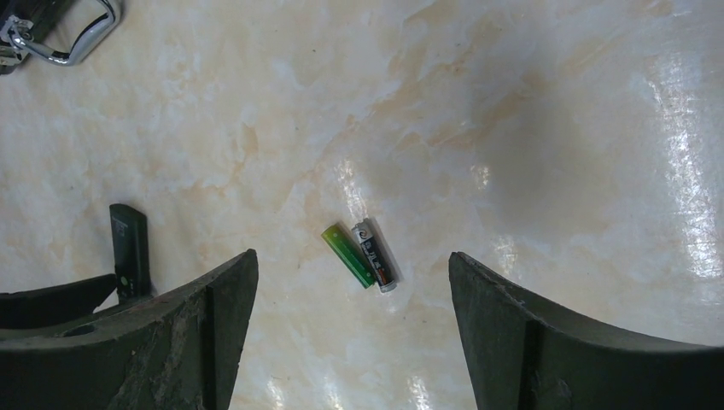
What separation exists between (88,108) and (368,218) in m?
0.281

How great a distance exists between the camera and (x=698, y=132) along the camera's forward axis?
0.140 metres

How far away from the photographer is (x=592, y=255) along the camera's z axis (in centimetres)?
16.9

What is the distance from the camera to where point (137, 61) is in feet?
0.903

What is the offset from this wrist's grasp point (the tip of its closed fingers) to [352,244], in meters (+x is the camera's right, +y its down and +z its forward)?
(-0.002, 0.002, 0.079)

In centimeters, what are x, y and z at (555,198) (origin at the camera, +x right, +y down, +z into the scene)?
(8.9, -0.4, 16.9)

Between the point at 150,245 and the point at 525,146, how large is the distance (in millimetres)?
321

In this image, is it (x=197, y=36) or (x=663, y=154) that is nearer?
(x=663, y=154)

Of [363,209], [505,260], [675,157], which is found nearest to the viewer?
[675,157]

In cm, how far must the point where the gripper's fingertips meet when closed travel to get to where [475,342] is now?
5.6

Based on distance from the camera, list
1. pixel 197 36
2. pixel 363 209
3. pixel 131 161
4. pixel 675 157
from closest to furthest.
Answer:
pixel 675 157, pixel 363 209, pixel 197 36, pixel 131 161

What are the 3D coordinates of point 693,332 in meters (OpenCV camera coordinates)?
(0.144, 0.054, 0.158)

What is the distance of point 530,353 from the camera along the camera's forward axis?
0.079 metres

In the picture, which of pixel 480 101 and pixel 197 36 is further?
pixel 197 36

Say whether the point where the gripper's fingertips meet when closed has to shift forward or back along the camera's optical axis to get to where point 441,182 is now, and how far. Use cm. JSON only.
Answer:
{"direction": "forward", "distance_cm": 4.3}

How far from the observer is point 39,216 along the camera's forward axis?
42.6 centimetres

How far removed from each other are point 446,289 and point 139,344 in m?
0.167

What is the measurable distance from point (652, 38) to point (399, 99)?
0.105 m

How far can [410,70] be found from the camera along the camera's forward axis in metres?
0.184

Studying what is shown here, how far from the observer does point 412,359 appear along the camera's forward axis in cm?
23.3

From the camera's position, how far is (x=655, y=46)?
139mm

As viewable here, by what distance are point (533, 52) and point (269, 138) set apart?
0.157 meters

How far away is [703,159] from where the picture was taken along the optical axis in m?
0.141

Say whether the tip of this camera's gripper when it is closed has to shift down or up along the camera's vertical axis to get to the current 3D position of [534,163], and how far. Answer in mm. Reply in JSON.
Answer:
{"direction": "up", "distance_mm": 41}

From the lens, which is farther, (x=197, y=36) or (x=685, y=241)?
(x=197, y=36)

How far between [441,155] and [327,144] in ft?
0.226

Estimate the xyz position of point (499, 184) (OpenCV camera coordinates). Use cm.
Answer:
(6.7, -1.1, 17.9)
